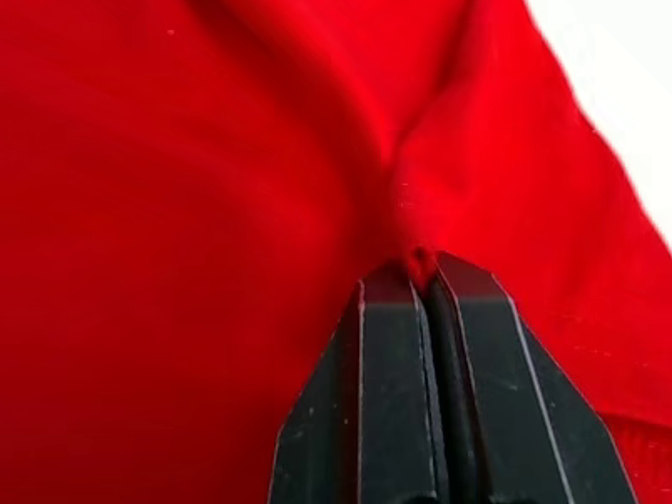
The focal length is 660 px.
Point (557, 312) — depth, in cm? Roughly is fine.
11 centimetres
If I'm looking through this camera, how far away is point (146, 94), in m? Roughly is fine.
0.14 metres
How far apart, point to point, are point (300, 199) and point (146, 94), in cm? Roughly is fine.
5 centimetres
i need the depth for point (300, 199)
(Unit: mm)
120 millimetres
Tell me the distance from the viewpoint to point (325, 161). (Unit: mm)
124 millimetres
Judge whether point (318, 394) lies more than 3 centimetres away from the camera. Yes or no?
Yes
